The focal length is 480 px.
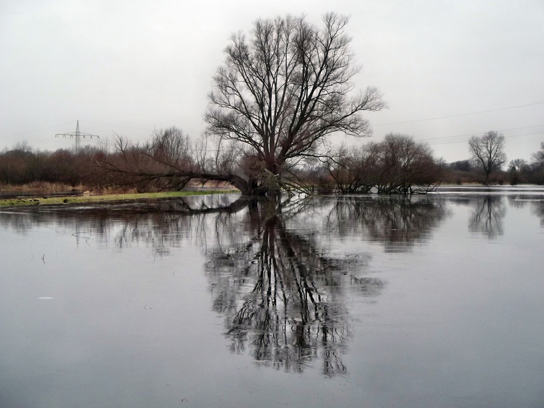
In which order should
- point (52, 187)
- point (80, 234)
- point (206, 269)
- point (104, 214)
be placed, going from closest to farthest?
point (206, 269)
point (80, 234)
point (104, 214)
point (52, 187)

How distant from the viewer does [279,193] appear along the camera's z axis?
44.3 meters

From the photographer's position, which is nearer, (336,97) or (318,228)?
(318,228)

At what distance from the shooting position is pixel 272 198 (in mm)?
40624

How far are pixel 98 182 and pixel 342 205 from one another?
73.6 feet

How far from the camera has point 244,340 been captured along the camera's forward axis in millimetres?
5092

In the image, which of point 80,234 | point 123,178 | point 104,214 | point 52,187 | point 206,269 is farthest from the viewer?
point 52,187

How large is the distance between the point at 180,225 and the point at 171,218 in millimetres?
2958

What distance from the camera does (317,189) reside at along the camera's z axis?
50654 mm

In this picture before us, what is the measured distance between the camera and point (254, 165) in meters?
41.8

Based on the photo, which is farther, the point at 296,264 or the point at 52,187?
the point at 52,187

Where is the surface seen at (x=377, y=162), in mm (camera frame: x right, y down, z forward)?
(10716, -4263, 48650)

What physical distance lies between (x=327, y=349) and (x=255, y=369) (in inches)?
33.4

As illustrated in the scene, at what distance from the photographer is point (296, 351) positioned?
15.7ft

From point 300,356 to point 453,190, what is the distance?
65342 millimetres

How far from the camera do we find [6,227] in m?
16.0

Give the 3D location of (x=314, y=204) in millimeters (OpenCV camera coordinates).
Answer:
(2910, 0, 32522)

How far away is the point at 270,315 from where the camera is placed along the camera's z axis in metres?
5.96

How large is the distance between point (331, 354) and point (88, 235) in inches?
429

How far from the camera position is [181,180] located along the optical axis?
4483 centimetres

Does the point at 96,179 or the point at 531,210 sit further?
the point at 96,179

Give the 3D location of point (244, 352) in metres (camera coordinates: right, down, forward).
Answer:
(-0.28, 1.48, 4.76)

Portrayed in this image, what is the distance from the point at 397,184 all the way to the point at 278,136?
45.7ft
